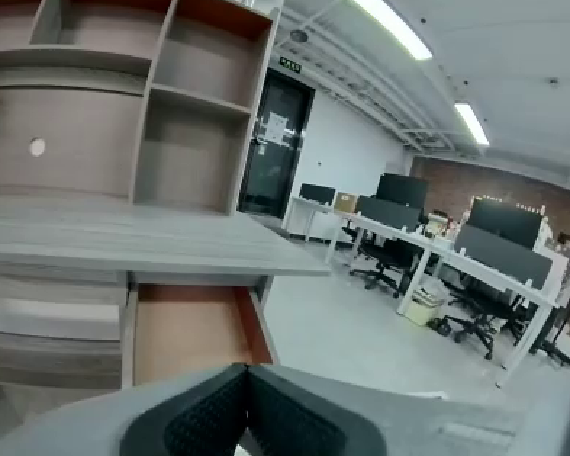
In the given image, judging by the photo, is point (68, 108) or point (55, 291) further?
point (68, 108)

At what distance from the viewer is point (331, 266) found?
9.306ft

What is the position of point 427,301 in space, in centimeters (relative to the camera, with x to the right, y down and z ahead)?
(134.7, 63.0, 185.9)

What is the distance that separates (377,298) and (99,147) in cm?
247.3

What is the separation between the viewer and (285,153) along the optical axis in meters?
3.45

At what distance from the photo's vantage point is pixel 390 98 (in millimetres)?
3005

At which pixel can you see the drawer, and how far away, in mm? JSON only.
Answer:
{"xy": [189, 336], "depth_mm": 282}

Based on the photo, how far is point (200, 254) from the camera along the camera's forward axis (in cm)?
25.3

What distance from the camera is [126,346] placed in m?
0.18

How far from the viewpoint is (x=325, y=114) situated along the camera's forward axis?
3506 mm

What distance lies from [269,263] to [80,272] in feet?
0.78

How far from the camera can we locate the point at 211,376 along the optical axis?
81 mm

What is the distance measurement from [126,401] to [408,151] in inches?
220.95

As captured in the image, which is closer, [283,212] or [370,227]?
[370,227]

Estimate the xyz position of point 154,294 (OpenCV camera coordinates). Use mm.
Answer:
(-209, 103, 303)

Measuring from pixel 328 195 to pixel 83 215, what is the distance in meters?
2.89

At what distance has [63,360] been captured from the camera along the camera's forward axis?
340 millimetres
